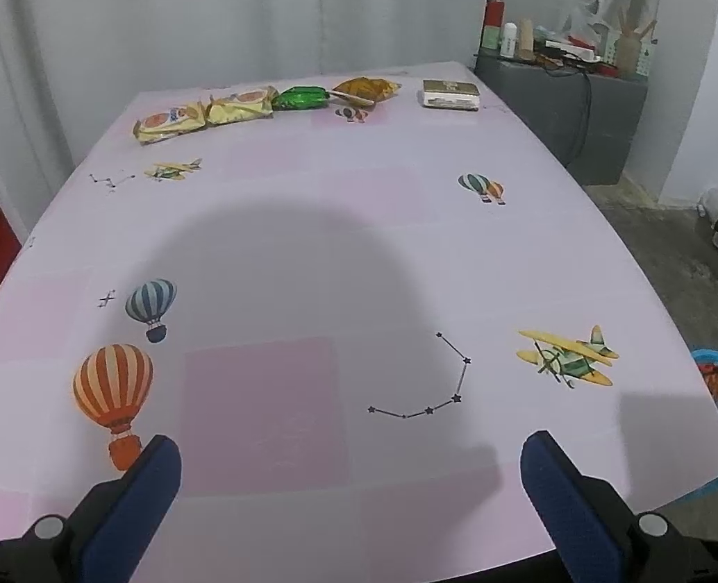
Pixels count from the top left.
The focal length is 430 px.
nearest to cam (the pink table located at (x=280, y=241)|pixel (x=160, y=134)) = The pink table located at (x=280, y=241).
Euclidean pixel (x=164, y=486)–the pink table located at (x=280, y=241) = 25.2 cm.
d(the small box located at (x=450, y=94), pixel (x=160, y=134)) = 37.1 cm.
estimated depth of pixel (x=21, y=329) = 26.7 cm.
camera depth of the small box located at (x=450, y=94) = 50.0 cm.
pixel (x=284, y=353) distance from viewpoint = 25.3 cm.
camera depth of pixel (x=30, y=326) = 27.0 cm.
deeper object, pixel (x=164, y=486) vs pixel (x=335, y=528) = Pixel (x=335, y=528).
